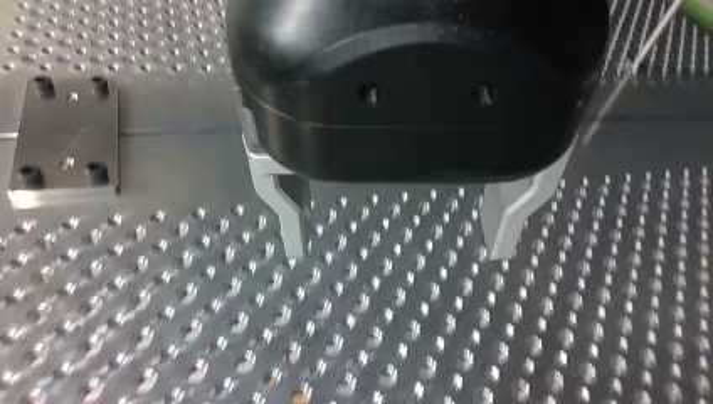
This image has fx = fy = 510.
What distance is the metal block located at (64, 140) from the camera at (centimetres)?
The depth is 28.1cm.
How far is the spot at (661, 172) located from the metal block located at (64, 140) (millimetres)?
About 403mm apart.
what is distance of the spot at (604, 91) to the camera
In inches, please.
Maybe 18.1in.
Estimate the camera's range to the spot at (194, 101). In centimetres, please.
Approximately 33.5cm.
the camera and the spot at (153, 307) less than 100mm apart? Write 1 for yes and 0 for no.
0
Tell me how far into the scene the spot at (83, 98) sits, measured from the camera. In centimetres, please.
The spot at (83, 98) sits about 30.8cm away.
